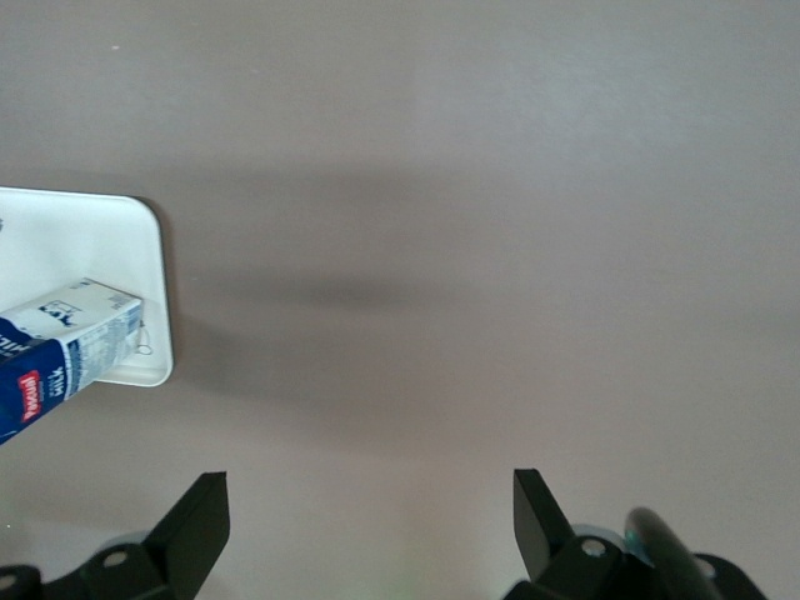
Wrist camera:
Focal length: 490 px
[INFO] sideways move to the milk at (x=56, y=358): Left: 30 cm
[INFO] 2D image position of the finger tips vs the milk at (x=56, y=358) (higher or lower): Lower
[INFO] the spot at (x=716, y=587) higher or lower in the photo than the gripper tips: Lower
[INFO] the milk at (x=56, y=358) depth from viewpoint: 43 cm
